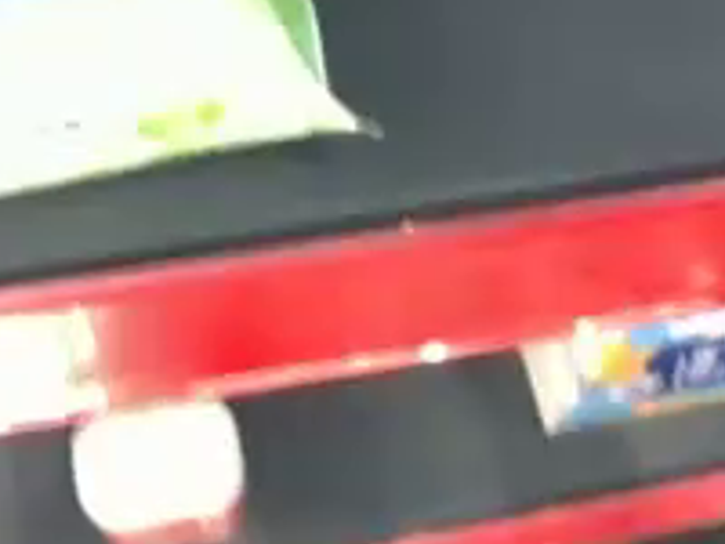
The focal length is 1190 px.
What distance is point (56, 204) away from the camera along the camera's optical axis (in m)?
0.308

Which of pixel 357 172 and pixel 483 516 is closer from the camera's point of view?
pixel 357 172

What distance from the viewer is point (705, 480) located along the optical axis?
0.736m

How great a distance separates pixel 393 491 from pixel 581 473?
11.7 cm

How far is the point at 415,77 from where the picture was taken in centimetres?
33.4

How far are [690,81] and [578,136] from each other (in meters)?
0.039

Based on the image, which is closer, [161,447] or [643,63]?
[643,63]

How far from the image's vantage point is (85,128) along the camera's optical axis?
0.921ft

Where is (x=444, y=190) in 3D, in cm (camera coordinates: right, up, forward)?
(2.1, 2.1, 31.9)

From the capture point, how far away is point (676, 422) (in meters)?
0.746

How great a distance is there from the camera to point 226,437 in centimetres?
64.4

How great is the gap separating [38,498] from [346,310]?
44.9 centimetres

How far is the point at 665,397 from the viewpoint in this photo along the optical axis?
2.320 feet

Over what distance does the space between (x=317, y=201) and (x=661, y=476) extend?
484 mm

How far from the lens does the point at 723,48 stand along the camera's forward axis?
34.6 centimetres

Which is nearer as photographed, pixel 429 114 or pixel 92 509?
pixel 429 114

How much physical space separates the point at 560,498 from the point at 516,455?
0.121 ft

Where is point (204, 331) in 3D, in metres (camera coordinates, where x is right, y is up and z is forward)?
(-0.042, -0.016, 0.311)

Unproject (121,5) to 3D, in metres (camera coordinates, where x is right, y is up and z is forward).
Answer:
(-0.055, 0.060, 0.268)

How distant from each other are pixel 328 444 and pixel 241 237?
0.433 m

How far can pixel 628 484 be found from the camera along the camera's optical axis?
729 mm
